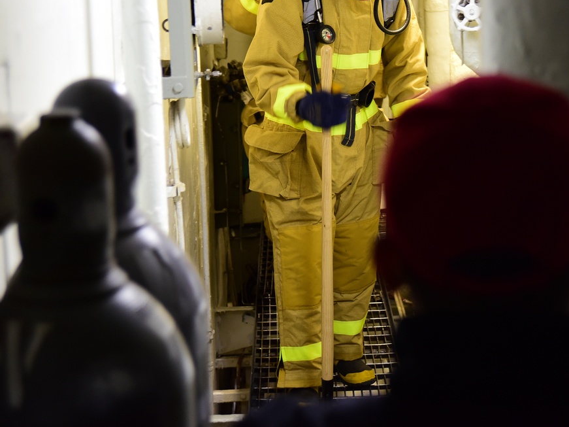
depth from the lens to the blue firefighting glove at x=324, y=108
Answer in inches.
129.6 in or so.
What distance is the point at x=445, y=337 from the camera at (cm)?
Around 174.8 cm.
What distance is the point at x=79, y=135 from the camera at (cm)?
Around 167.6 cm.
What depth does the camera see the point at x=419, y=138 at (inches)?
Roughly 68.9 in.
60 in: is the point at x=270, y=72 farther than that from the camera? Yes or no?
yes
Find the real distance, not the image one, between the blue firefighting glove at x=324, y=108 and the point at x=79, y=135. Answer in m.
Somewhere around 1.655 m.
